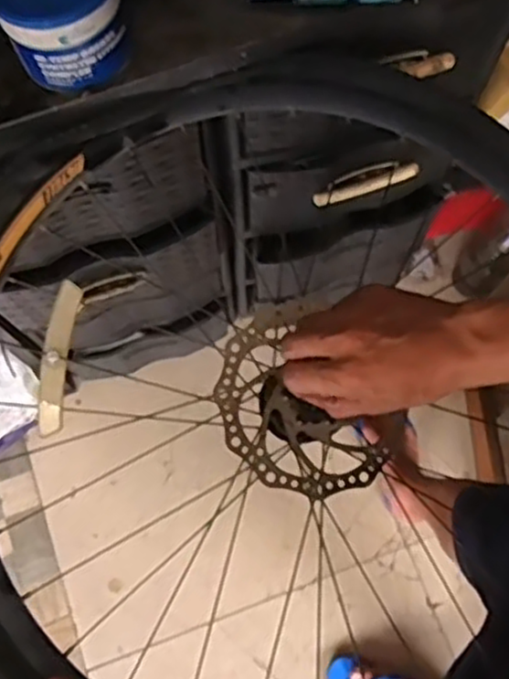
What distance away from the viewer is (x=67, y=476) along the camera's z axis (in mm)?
1354

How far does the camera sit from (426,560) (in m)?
1.328

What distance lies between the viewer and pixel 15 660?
1.752ft

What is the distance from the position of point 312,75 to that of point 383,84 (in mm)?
66

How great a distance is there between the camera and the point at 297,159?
2.794 feet

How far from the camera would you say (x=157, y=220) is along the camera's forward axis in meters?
0.816

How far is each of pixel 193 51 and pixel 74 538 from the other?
3.301 feet

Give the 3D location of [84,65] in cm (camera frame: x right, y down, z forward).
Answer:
(-13.7, -22.1, 57.5)

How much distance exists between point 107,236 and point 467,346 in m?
0.467

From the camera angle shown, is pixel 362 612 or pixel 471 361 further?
pixel 362 612

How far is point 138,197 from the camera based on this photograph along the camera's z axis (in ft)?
2.509

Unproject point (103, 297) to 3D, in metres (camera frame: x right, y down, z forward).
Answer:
(-0.191, -0.054, 0.919)

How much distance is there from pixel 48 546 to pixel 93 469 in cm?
15.7

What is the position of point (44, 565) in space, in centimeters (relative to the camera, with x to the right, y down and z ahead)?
(-38.0, 40.7, 133.2)

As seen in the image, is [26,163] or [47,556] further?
[47,556]

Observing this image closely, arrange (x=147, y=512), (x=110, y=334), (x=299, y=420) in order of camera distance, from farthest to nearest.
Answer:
(x=147, y=512) > (x=110, y=334) > (x=299, y=420)

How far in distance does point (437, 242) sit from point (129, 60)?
955mm

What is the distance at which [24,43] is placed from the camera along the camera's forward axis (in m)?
0.550

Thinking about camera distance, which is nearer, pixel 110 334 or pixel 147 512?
pixel 110 334

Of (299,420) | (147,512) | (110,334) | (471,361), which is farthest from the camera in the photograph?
(147,512)

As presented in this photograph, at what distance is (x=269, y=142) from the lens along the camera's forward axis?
82.4 cm

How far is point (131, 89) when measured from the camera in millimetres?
607

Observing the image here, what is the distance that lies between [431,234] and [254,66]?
0.886 m
